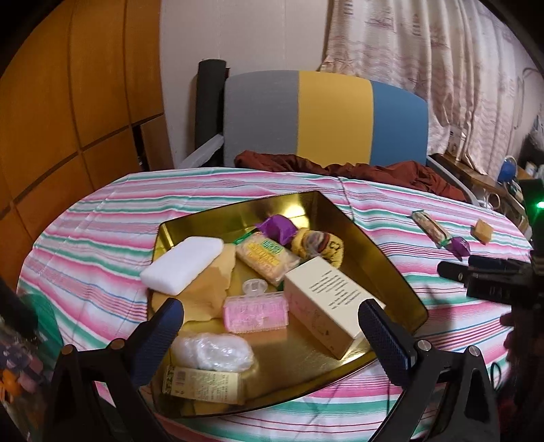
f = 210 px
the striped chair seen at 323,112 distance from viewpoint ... 84.9 cm
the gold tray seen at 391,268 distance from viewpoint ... 22.0 cm
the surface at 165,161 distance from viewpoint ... 122.0 cm
